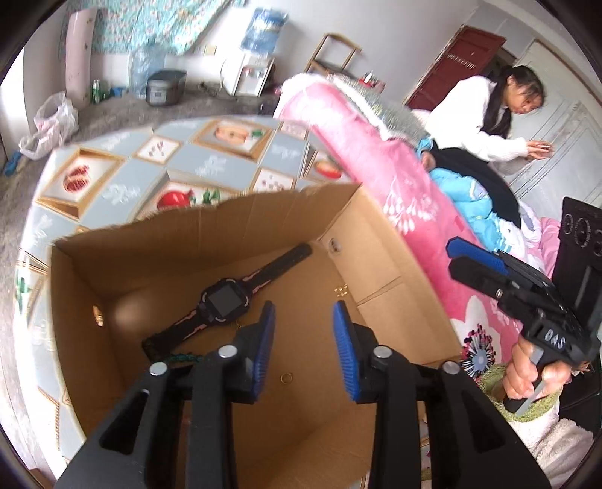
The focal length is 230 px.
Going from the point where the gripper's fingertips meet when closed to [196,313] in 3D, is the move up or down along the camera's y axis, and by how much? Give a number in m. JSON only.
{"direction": "down", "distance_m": 0.026}

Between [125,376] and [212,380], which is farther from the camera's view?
[125,376]

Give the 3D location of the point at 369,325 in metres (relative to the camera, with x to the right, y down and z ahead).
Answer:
(0.091, 0.097, 0.290)

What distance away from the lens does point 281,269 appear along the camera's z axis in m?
0.28

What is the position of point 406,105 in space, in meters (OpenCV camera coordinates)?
(1.382, -1.936, 2.357)

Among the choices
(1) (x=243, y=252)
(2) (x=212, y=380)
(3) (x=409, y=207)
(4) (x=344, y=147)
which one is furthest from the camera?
(4) (x=344, y=147)

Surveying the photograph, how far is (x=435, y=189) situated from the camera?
0.58 metres

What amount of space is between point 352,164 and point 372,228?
1.021ft

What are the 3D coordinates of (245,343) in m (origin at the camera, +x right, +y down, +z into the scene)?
(-0.023, 0.036, 0.086)

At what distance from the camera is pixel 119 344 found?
0.16 metres

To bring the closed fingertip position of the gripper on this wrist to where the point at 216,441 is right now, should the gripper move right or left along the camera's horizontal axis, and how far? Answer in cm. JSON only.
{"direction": "left", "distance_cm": 2.1}

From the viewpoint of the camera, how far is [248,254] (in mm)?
267

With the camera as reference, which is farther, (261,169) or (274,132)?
(274,132)

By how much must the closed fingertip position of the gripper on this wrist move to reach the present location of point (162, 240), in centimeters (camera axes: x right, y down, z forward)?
(-11.3, -4.5, 3.3)

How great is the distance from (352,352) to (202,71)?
2069 mm

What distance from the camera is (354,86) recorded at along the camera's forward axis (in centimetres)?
62.9

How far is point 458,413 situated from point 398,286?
0.20 metres

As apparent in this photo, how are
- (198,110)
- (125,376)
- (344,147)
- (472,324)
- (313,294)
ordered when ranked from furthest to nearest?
(198,110) > (344,147) > (472,324) > (313,294) > (125,376)

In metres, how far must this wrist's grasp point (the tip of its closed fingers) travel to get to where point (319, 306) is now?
0.15

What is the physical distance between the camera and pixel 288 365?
22.8 cm

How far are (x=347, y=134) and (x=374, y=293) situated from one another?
1.412 feet

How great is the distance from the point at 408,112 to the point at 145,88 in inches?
63.03

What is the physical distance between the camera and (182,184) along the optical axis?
0.967ft

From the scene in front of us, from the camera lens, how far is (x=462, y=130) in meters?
0.65

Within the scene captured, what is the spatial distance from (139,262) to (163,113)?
142.0 cm

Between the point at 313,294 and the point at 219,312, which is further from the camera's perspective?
the point at 313,294

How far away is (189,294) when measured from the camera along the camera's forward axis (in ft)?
0.73
